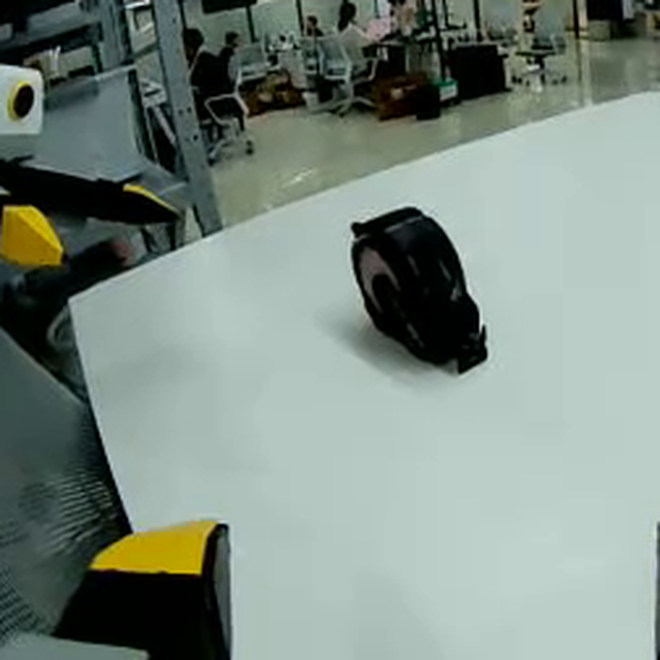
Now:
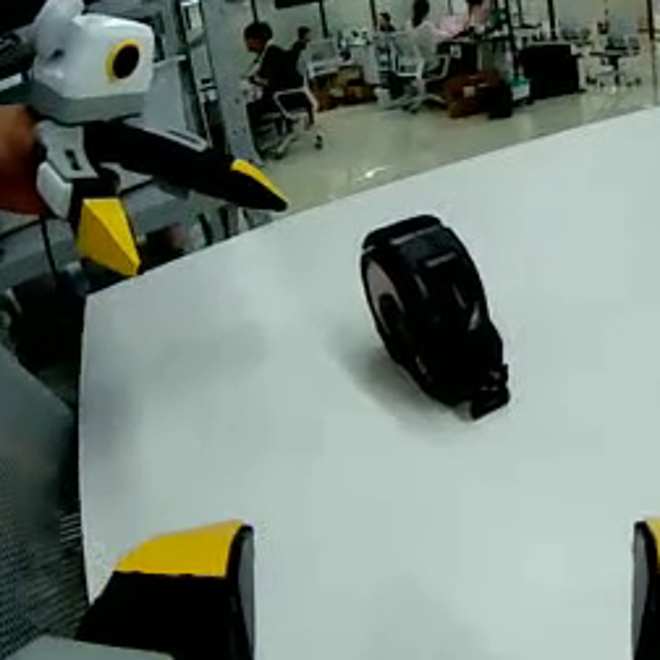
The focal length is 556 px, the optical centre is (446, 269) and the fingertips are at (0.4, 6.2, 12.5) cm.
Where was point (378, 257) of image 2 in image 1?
[373, 243]
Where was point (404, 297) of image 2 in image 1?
[399, 275]
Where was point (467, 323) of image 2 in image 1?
[450, 294]
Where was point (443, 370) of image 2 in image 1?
[433, 335]
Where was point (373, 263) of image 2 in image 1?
[367, 248]
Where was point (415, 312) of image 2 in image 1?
[408, 288]
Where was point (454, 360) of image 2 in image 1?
[441, 326]
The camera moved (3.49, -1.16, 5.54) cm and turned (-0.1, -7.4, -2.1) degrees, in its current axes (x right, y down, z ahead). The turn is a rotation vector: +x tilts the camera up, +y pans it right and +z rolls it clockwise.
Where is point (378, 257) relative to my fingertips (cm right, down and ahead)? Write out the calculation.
In image 1: (373, 243)
Lens distortion: small
Corrected for the turn = (373, 243) rotated by (0.1, 7.4, 2.1) degrees = (446, 241)
Shift in x = 446 - 378 = 68 px
Pixels from centre = 446 - 446 = 0 px
Depth = (focal length * move right - pixels from centre * move ahead) / shift = (556 * 3.49 - 0 * 5.54) / 68 = (1940.44 - 0) / 68 = 1940.44 / 68 = 28.5 cm
Right of the camera = (x - centre x) * depth / focal length = (378 - 446) * 28.5 / 556 = -3.5 cm
Down from the camera = (y - centre y) * depth / focal length = (257 - 269) * 28.5 / 556 = -0.6 cm
From the fingertips = (right, down, depth) - fingertips = (-3.5, -0.6, 28.5) - (0.4, 6.2, 12.5) = (-3.9, -6.8, 16.0) cm
Between the fingers? no
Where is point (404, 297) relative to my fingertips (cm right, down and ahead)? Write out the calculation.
In image 1: (399, 275)
Lens distortion: small
Corrected for the turn = (399, 275) rotated by (0.1, 7.4, 2.1) degrees = (471, 274)
Shift in x = 471 - 404 = 67 px
Pixels from centre = 471 - 446 = 25 px
Depth = (focal length * move right - pixels from centre * move ahead) / shift = (556 * 3.49 - 25 * 5.54) / 67 = (1940.44 - 138.5) / 67 = 1801.94 / 67 = 26.9 cm
Right of the camera = (x - centre x) * depth / focal length = (404 - 446) * 26.9 / 556 = -2.0 cm
Down from the camera = (y - centre y) * depth / focal length = (297 - 269) * 26.9 / 556 = 1.4 cm
From the fingertips = (right, down, depth) - fingertips = (-2.0, 1.4, 26.9) - (0.4, 6.2, 12.5) = (-2.4, -4.8, 14.4) cm
Between the fingers? no
